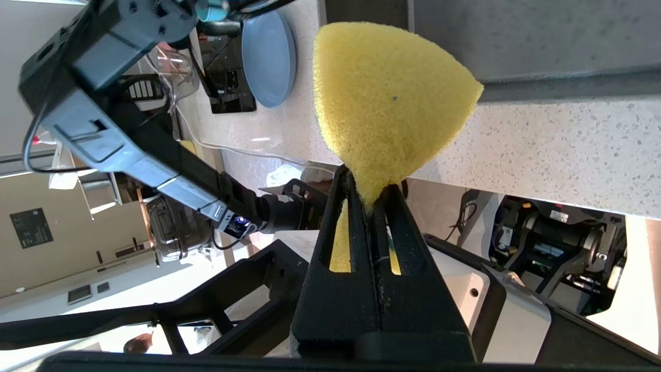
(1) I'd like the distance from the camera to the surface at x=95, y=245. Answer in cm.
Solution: 325.1 centimetres
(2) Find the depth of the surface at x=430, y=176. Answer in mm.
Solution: 446 millimetres
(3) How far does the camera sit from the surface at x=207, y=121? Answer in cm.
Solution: 112.9 centimetres
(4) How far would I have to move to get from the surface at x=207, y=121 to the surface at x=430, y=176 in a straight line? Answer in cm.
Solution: 90.5 centimetres
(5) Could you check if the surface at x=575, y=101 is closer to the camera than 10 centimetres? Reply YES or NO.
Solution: NO
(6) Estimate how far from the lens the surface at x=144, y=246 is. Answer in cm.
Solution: 360.0 centimetres
